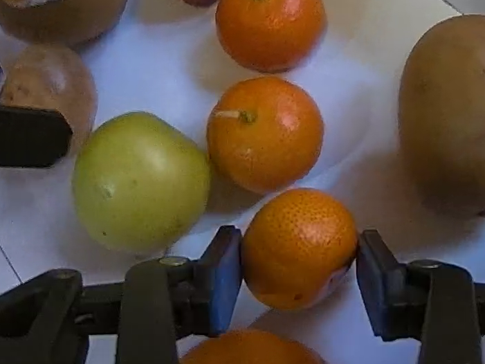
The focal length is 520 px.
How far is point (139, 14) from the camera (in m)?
0.225
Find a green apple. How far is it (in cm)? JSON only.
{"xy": [140, 179], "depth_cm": 14.7}
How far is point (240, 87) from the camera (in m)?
0.174
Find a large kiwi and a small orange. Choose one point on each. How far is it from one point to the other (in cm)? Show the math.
Large kiwi: pixel (479, 115), depth ~ 14.3 cm
Small orange: pixel (299, 244), depth ~ 12.5 cm
Offset across the image ~ 6.0 cm
Depth offset = 14.3 - 12.5 = 1.8 cm
Straight-line distance = sqrt(offset across the image**2 + depth offset**2) = sqrt(6.0**2 + 1.8**2) = 6.3 cm
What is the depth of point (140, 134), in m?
0.152
